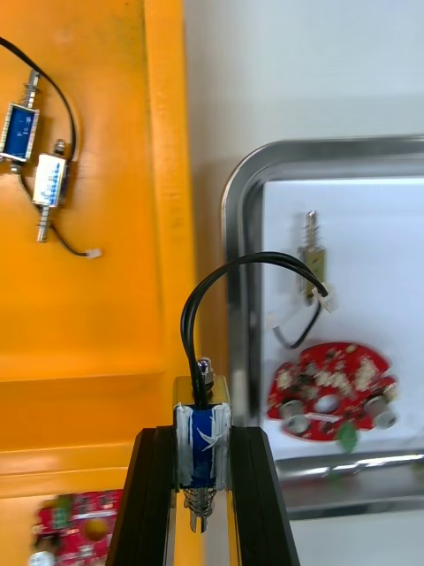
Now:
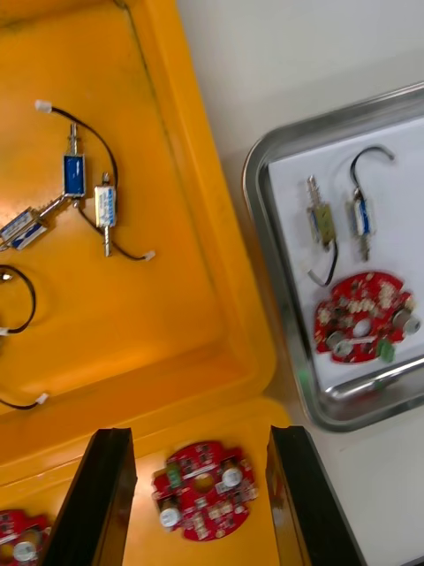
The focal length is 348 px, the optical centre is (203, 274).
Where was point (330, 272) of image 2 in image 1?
[304, 332]
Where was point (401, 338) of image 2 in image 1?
[369, 427]
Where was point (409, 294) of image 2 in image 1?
[393, 380]
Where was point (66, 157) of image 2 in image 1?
[15, 109]
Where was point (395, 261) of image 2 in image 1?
[387, 336]
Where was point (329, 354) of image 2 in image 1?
[280, 423]
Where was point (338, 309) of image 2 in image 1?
[304, 375]
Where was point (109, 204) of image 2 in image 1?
[53, 180]
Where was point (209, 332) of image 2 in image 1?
[144, 361]
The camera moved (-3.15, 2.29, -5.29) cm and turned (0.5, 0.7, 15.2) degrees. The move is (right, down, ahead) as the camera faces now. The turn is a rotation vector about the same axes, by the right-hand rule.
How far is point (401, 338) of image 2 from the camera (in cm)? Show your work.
In image 1: (369, 427)
Lens distortion: small
Without the rotation = (369, 427) rotated by (-0.5, -0.7, -15.2) degrees = (399, 381)
Shift in y = 381 − 338 = 43 px
Pixels from centre = 381 − 274 = 107 px
Depth = (focal length × move down − pixels from centre × move ahead) / shift = (348 × 2.29 − 107 × (-5.29)) / 43 = (796.92 − (-566.03)) / 43 = 1362.95 / 43 = 31.7 cm
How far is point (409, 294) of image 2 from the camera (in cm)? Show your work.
In image 1: (393, 380)
Lens distortion: small
Without the rotation = (393, 380) rotated by (-0.5, -0.7, -15.2) degrees = (409, 330)
Shift in y = 330 − 294 = 36 px
Pixels from centre = 330 − 274 = 56 px
Depth = (focal length × move down − pixels from centre × move ahead) / shift = (348 × 2.29 − 56 × (-5.29)) / 36 = (796.92 − (-296.24)) / 36 = 1093.16 / 36 = 30.4 cm
